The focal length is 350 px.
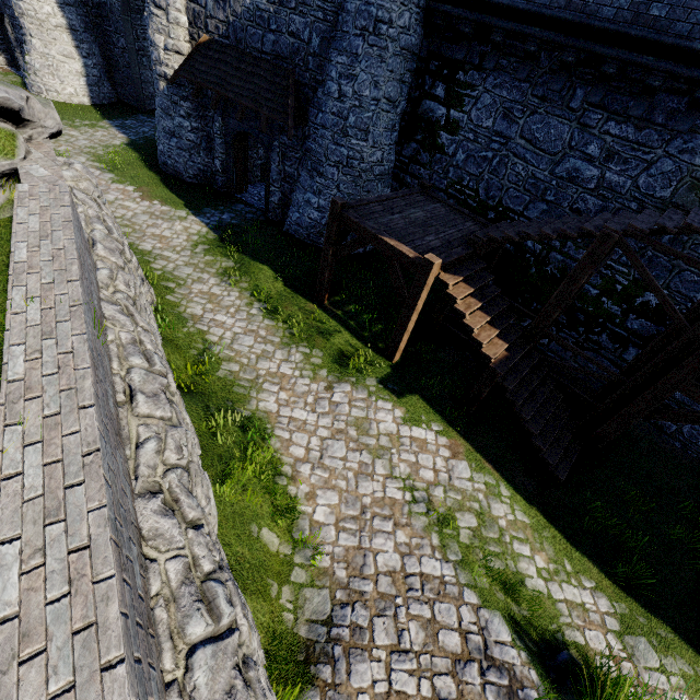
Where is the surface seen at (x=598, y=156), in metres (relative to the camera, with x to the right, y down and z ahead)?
(6.44, -4.99, 9.05)

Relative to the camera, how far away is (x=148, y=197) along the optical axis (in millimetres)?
14258

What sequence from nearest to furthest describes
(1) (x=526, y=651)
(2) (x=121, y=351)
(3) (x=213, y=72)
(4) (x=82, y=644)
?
(4) (x=82, y=644), (2) (x=121, y=351), (1) (x=526, y=651), (3) (x=213, y=72)

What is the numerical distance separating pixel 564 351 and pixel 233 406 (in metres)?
10.5

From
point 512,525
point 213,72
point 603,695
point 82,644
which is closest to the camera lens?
point 82,644

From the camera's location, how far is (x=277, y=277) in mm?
11539

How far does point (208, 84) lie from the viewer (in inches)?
499

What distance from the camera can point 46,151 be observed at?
4.84 metres

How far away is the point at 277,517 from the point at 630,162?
37.6 ft

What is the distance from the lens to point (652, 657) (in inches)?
228

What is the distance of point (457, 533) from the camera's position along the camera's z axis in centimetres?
665

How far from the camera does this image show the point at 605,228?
6.83 m

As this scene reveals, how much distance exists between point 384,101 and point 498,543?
11916mm

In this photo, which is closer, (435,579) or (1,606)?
(1,606)

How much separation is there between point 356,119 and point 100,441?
37.3ft

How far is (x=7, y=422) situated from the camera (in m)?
2.21

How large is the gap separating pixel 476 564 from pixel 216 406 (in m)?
5.76

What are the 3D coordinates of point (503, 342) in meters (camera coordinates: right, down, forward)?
(3.60, -0.17, 8.20)

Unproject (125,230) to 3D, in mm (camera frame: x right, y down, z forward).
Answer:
(-7932, -4227, 12352)

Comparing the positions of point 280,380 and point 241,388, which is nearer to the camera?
point 241,388

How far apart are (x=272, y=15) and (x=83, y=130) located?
42.0 feet

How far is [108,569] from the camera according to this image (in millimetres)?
1801

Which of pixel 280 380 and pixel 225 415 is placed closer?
pixel 225 415
